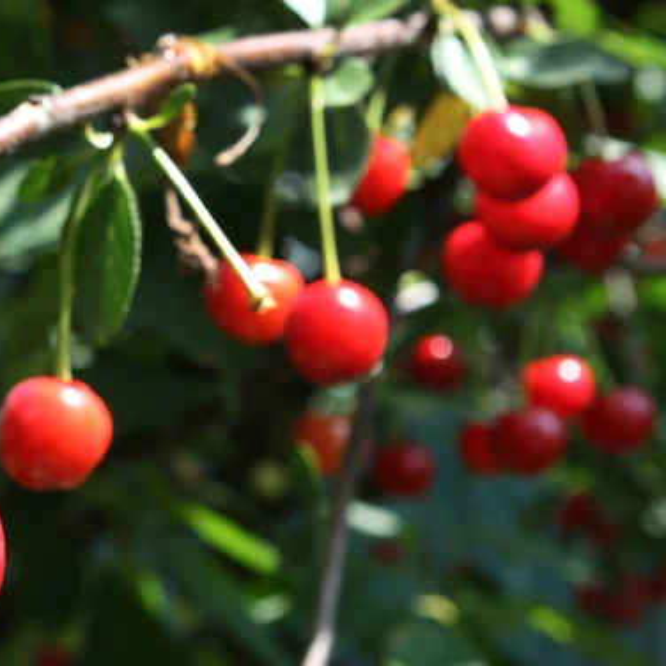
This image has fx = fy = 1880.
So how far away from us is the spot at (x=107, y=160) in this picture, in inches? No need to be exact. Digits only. 11
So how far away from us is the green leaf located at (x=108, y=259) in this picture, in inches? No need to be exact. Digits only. 11
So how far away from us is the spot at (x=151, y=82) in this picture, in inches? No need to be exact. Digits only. 11
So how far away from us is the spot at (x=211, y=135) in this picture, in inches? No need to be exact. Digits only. 14
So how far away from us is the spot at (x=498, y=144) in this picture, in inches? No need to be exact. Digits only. 12
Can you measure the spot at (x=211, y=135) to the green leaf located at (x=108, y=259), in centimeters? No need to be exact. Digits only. 8
